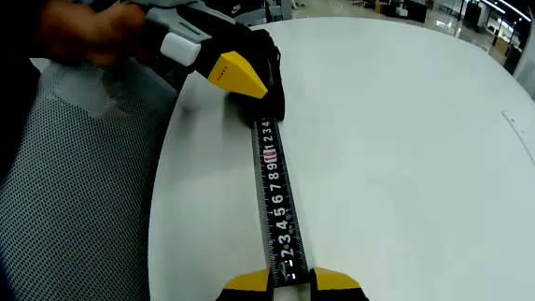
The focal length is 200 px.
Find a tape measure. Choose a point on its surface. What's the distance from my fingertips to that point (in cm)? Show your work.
Where the fingertips would meet: pixel (299, 266), depth ~ 12.5 cm
Tape measure: pixel (288, 268), depth ~ 11.0 cm
Forward = object depth - fingertip depth = 11.0 - 12.5 = -1.5 cm
Right of the fingertips ~ -0.7 cm
Down from the fingertips ~ -0.6 cm
Straight-line distance = sqrt(forward**2 + right**2 + down**2) = sqrt((-1.5)**2 + (-0.7)**2 + (-0.6)**2) = 1.8 cm
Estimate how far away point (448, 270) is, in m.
0.111
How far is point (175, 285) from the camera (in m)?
0.122
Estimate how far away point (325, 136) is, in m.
0.186
